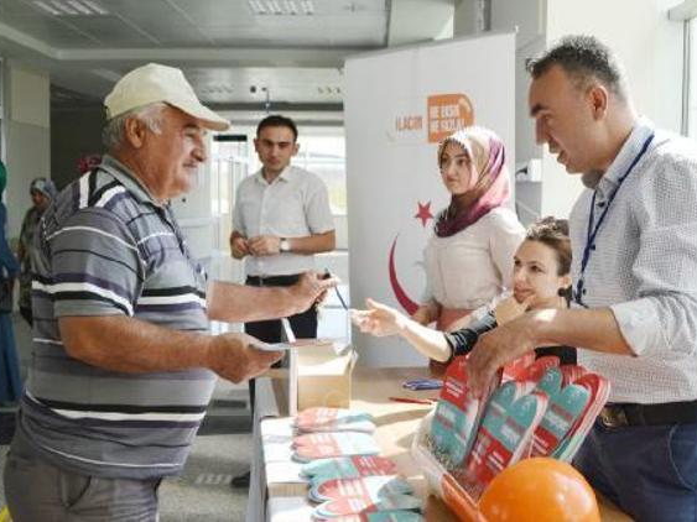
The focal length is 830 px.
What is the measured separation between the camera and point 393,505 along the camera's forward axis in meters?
1.46

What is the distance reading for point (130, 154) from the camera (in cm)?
160

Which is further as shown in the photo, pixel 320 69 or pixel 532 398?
pixel 320 69

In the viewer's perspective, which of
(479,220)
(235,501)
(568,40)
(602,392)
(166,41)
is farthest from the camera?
(166,41)

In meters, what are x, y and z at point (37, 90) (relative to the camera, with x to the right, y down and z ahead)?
(-4.17, -2.29, 11.17)

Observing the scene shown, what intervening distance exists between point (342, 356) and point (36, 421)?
0.92 m

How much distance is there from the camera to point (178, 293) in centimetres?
156

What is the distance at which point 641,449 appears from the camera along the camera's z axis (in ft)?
4.75

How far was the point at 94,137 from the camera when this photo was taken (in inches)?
694

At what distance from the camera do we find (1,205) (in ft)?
16.5

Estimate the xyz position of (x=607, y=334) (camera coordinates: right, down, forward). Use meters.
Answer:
(0.39, 0.11, 1.22)

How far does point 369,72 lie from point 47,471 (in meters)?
3.05

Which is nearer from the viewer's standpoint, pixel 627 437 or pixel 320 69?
pixel 627 437

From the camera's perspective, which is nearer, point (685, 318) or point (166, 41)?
point (685, 318)

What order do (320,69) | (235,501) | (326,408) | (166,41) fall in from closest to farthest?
(326,408), (235,501), (166,41), (320,69)

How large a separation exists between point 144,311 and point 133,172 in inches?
10.9

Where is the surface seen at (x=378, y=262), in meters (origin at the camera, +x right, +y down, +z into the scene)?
(0.15, 0.01, 4.17)

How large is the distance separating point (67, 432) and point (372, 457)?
0.61 m

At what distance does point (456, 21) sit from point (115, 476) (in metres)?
6.55

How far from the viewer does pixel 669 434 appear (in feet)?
4.67

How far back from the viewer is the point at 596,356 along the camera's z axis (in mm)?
1529

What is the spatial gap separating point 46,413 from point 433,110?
282 centimetres

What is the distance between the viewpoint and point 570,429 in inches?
47.6
